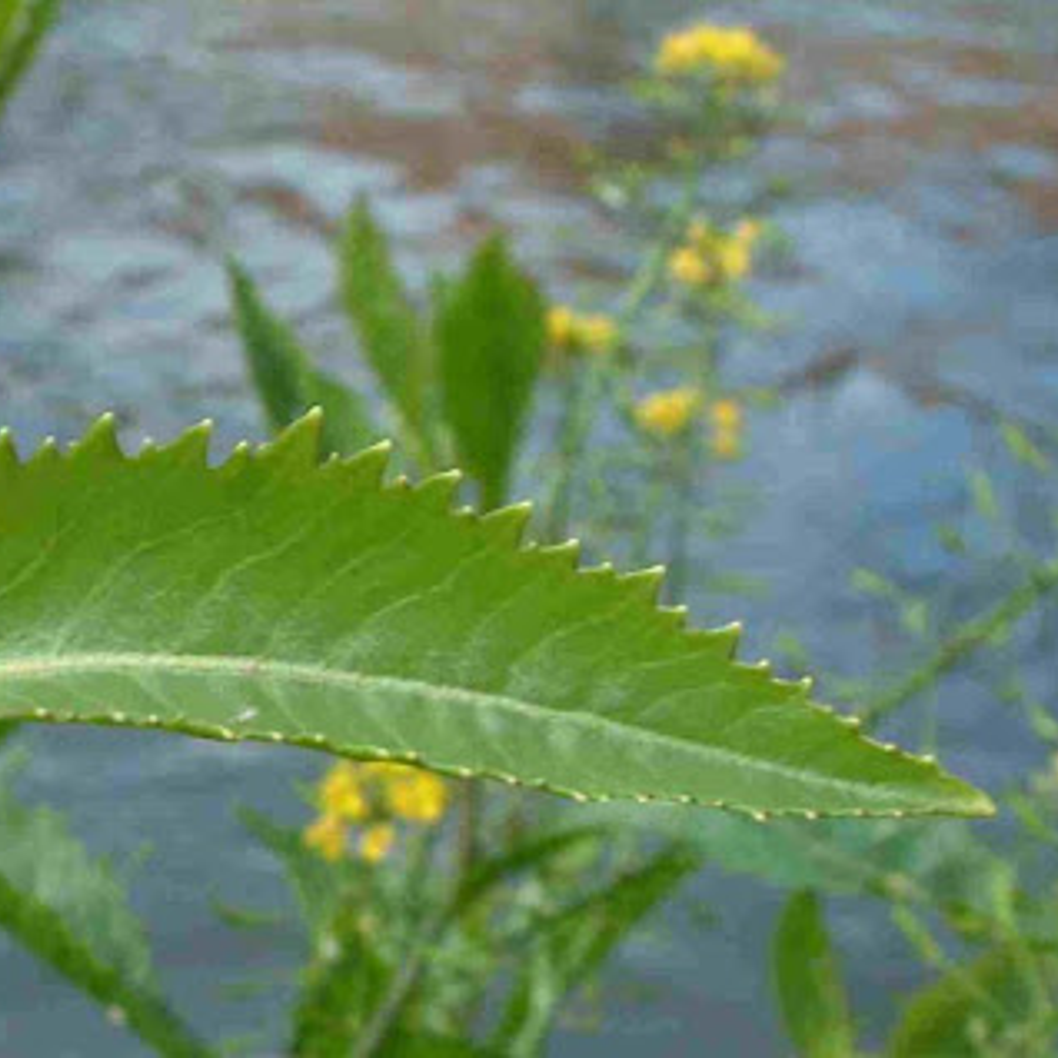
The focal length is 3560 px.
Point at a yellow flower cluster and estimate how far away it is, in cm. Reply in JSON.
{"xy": [370, 806], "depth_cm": 41.6}
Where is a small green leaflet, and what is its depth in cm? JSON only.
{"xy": [214, 643], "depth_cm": 21.8}
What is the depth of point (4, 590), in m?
0.22
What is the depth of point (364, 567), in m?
0.22
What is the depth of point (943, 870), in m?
0.38
